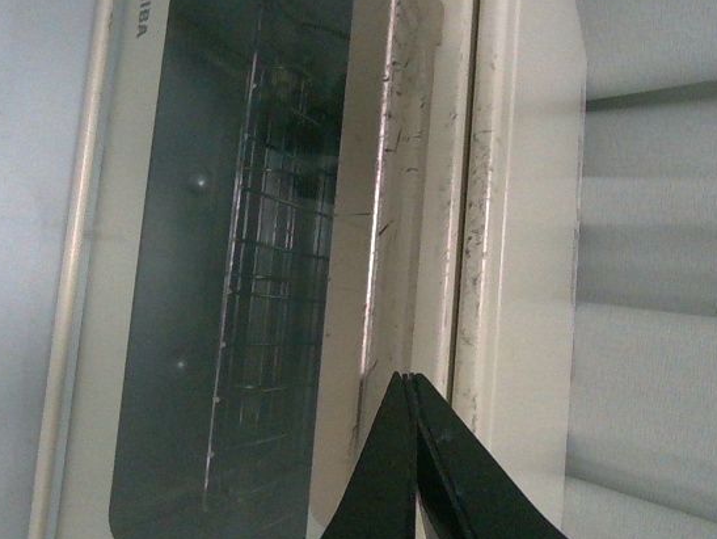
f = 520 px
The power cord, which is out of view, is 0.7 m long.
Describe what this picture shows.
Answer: A dark gripper tip points at a worn, off-white appliance with a dark glass panel and a wire rack visible behind it, with pale ribbed fabric or similar material to the right.
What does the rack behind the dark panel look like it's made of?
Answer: It looks like it is made of metal wire.
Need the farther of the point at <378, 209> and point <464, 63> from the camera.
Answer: Point <464, 63>.
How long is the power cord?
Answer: 0.7 m
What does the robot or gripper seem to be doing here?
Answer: It seems to be reaching toward the front edge of the appliance, perhaps to open or close it.
